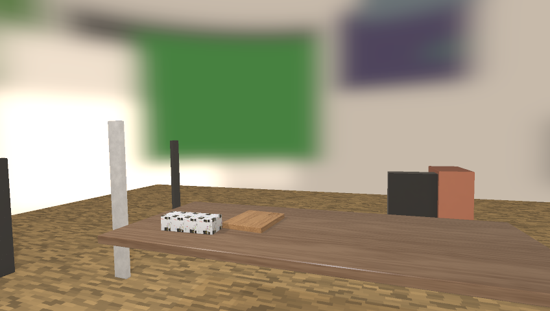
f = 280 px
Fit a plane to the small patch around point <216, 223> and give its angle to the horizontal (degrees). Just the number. 90
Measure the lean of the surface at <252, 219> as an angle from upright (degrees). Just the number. 90
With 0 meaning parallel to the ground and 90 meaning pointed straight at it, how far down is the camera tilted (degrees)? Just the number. 3
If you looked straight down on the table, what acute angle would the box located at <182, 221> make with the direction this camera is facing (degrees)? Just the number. 74
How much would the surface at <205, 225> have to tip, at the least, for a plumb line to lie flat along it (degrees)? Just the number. 0
